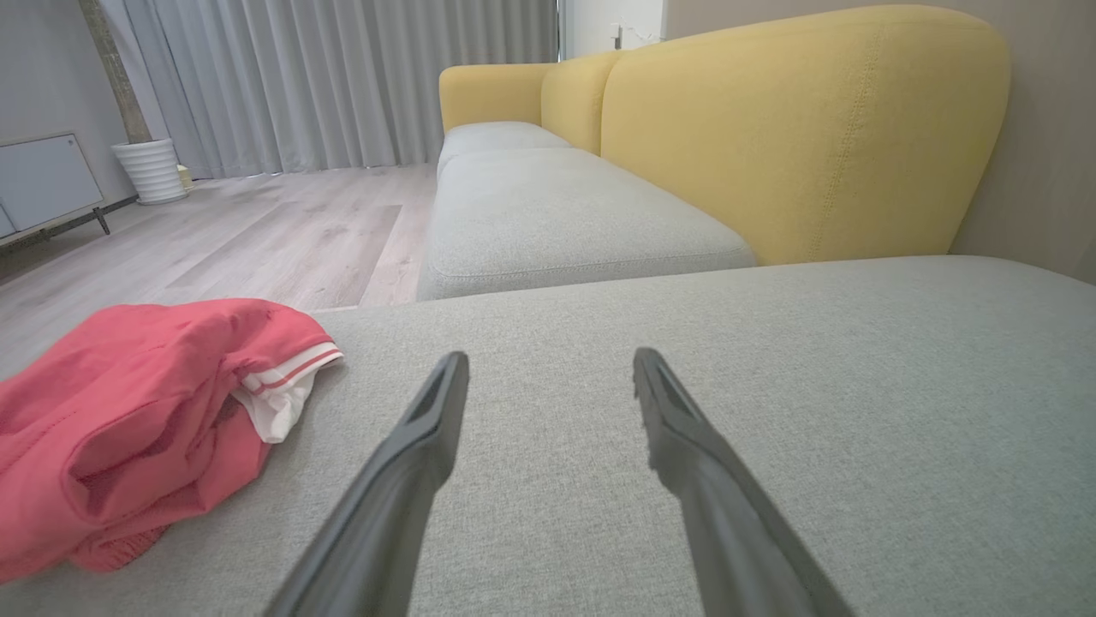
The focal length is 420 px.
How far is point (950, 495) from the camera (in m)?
0.221
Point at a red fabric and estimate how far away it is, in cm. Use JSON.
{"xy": [131, 446], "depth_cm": 16.6}
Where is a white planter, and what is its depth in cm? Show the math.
Location: (150, 161)
Endpoints: (130, 176), (177, 164)
Size in the image = sqrt((177 - 130)^2 + (176 - 164)^2) = 49 px
Actual size: about 28.3 cm
Distance from the camera = focal length * actual size / size in the image = 420 * 28.3 / 49 = 242.6 cm
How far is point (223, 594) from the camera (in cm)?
19.1
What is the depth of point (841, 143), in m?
0.587
